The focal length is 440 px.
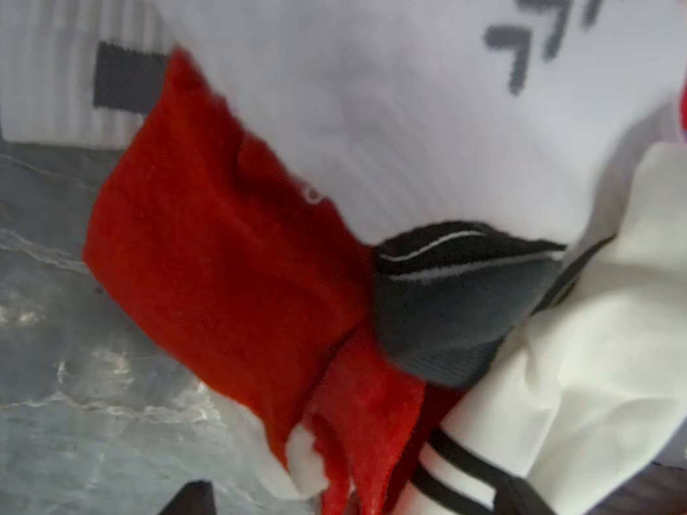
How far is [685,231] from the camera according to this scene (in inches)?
3.77

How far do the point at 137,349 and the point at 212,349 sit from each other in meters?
0.039

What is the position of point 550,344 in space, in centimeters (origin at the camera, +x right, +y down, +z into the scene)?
(5.6, 2.2, 12.0)

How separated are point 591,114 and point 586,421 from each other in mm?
88

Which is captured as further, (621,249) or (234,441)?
(234,441)

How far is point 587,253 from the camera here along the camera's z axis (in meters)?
0.119

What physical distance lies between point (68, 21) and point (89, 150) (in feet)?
0.091

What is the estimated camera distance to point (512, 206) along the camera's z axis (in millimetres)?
86

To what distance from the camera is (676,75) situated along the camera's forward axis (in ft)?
0.321

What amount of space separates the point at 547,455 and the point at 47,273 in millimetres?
151

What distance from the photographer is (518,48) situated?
0.077 m

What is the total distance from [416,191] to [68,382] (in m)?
0.110

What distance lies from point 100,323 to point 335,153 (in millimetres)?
90

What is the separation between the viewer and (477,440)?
126 millimetres

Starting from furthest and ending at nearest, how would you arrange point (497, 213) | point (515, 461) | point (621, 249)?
point (515, 461) → point (621, 249) → point (497, 213)

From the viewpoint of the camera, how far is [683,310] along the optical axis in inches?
4.02

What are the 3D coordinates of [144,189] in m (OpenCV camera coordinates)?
(-0.041, -0.013, 0.091)

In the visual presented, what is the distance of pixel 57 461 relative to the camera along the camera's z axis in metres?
0.126

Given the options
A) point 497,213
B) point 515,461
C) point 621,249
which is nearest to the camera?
point 497,213

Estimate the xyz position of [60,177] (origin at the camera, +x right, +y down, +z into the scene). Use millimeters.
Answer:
(-71, -19, 111)

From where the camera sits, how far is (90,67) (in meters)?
0.107

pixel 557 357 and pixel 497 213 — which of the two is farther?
pixel 557 357

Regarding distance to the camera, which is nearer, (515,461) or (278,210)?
(278,210)
